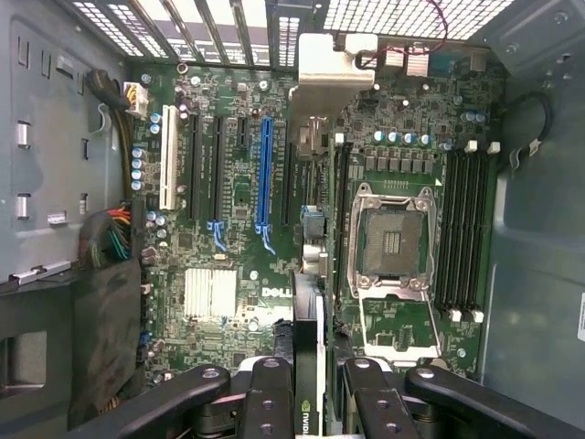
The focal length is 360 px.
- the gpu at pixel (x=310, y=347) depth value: 5 in
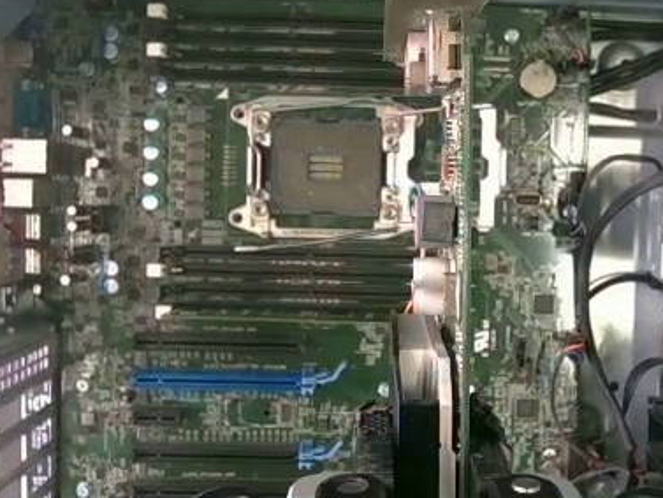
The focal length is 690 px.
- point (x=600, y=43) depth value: 15 in
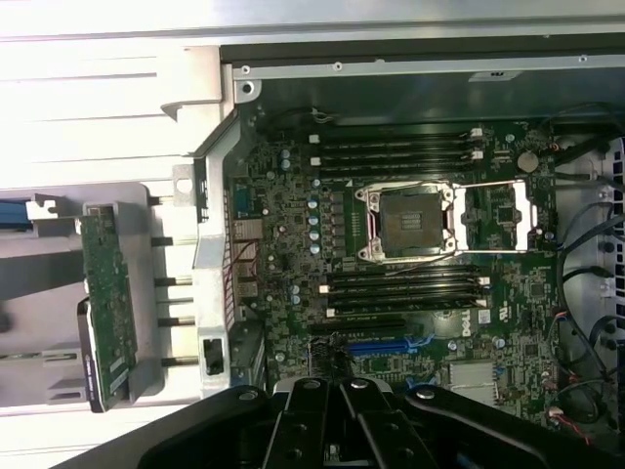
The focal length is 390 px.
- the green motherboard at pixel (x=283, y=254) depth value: 14 in
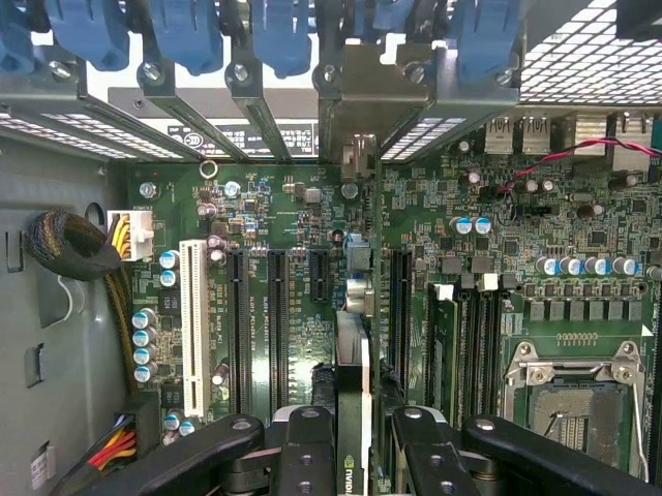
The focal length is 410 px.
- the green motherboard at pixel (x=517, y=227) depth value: 8 in
